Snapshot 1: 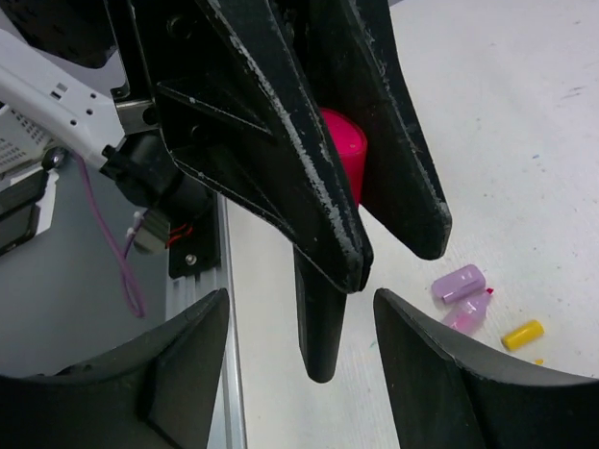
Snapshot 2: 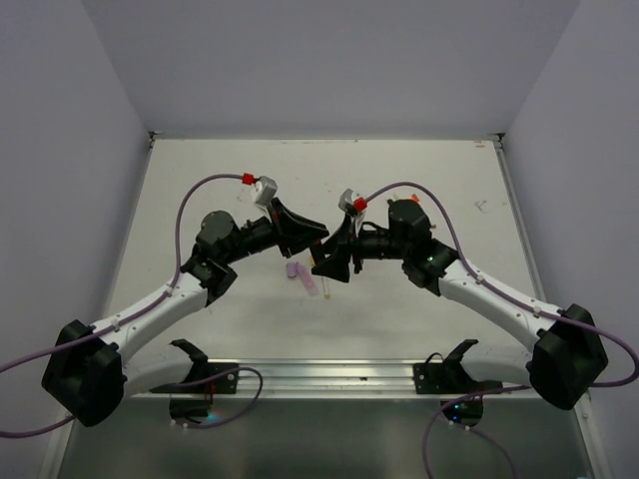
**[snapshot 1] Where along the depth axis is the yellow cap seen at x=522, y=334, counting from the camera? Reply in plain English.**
Its depth is about 29.5 centimeters.

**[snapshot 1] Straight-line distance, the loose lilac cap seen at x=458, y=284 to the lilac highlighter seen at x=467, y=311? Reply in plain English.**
That's roughly 2.4 centimeters.

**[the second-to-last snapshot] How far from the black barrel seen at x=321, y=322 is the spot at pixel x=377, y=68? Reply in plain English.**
Just about 7.5 centimeters.

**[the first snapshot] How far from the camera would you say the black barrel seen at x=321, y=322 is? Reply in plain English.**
It's about 11.9 centimeters away.

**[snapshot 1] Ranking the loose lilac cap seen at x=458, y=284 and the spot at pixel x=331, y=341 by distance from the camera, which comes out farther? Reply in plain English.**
My answer is the loose lilac cap seen at x=458, y=284.

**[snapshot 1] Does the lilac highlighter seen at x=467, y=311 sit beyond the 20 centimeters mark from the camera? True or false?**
True.

